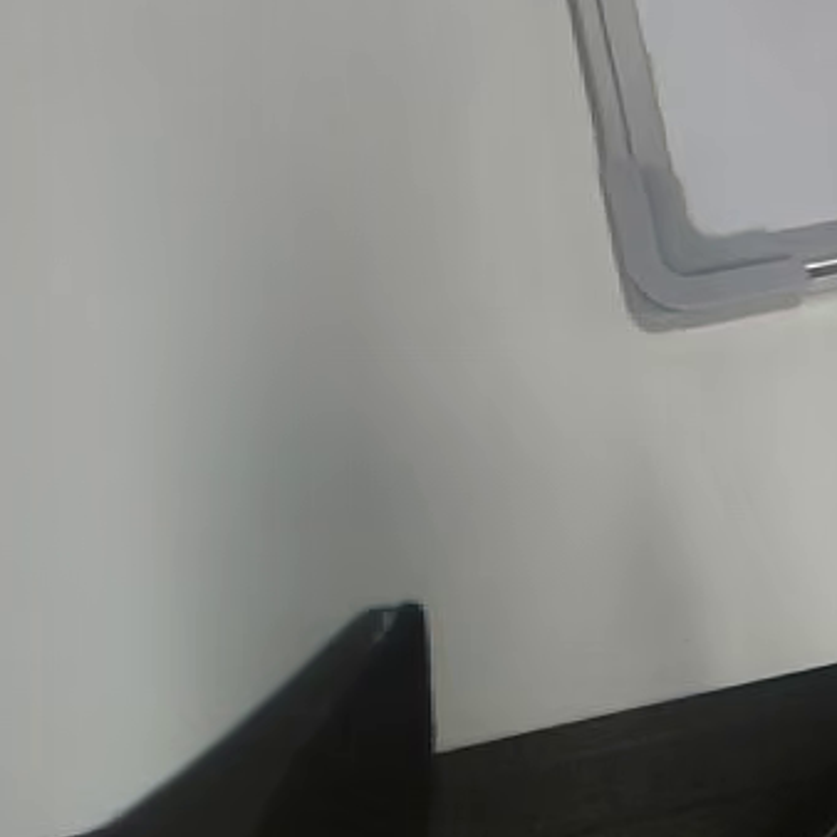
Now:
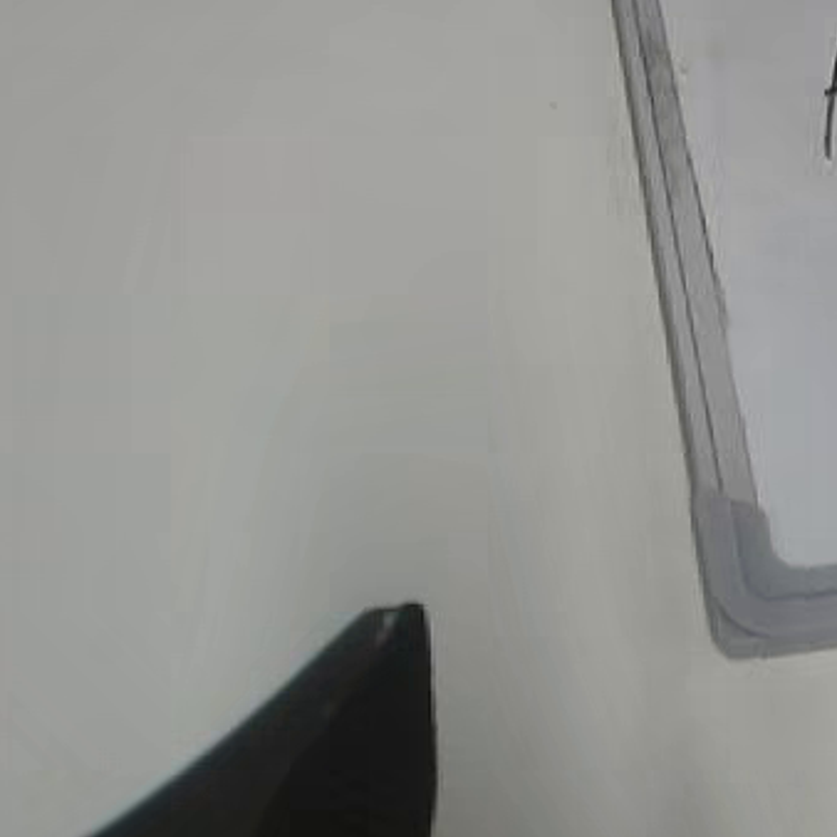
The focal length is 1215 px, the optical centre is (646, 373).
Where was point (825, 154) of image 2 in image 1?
out of view
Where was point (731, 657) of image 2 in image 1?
[650, 331]
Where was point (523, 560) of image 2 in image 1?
[419, 242]
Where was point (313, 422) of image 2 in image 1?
[158, 90]
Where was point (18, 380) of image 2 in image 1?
out of view
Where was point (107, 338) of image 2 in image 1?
out of view
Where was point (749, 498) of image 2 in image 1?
[661, 163]
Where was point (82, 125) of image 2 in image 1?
out of view
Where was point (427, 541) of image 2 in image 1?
[309, 225]
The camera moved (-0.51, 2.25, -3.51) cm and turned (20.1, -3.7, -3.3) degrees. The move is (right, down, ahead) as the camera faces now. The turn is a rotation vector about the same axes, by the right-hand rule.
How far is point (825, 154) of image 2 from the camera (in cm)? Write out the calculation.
In image 1: out of view, so can't triangulate
Depth ≈ 44.3 cm
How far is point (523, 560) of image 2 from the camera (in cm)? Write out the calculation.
In image 1: (419, 242)
Lens distortion: small
Without the rotation = (419, 242) rotated by (-20.1, 3.7, 3.3) degrees = (491, 663)
Disparity in y = 663 − 560 = 103 px
Pixels from centre = 663 − 373 = 290 px
Depth = (focal length × move down − pixels from centre × move ahead) / disparity = (1215 × 2.25 − 290 × (-3.51)) / 103 = (2733.75 − (-1017.9)) / 103 = 3751.65 / 103 = 36.4 cm
